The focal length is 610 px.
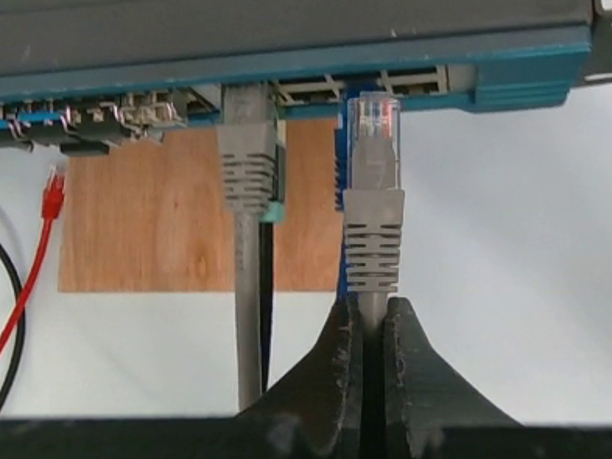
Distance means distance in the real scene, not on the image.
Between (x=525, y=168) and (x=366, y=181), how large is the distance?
1.074 ft

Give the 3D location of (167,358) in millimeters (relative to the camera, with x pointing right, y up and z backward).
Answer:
(-101, -96, -466)

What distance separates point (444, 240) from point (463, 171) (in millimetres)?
53

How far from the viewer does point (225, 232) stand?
1.517 ft

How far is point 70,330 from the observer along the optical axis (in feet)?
1.593

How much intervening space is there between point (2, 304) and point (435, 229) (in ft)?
1.114

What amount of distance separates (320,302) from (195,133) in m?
0.161

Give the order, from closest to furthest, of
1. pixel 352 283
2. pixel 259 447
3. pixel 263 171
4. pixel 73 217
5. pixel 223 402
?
pixel 259 447 < pixel 352 283 < pixel 263 171 < pixel 223 402 < pixel 73 217

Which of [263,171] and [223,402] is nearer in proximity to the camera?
[263,171]

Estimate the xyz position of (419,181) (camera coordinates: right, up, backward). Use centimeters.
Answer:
(8.4, 3.6, -44.3)

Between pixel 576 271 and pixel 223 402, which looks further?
pixel 223 402

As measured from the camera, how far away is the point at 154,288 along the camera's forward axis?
468 millimetres

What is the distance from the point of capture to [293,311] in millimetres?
449

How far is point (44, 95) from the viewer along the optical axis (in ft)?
0.523

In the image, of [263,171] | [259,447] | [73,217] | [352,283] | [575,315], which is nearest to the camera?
[259,447]

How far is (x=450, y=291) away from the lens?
427 millimetres

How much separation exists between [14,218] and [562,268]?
0.422m

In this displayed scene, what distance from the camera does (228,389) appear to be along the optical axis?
45.2 centimetres

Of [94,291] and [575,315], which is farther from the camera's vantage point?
[94,291]

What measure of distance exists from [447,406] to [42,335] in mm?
469

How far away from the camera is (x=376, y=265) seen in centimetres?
13.5

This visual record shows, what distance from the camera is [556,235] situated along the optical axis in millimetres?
416

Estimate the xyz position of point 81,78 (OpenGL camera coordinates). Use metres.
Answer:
(-0.054, 0.037, -0.155)
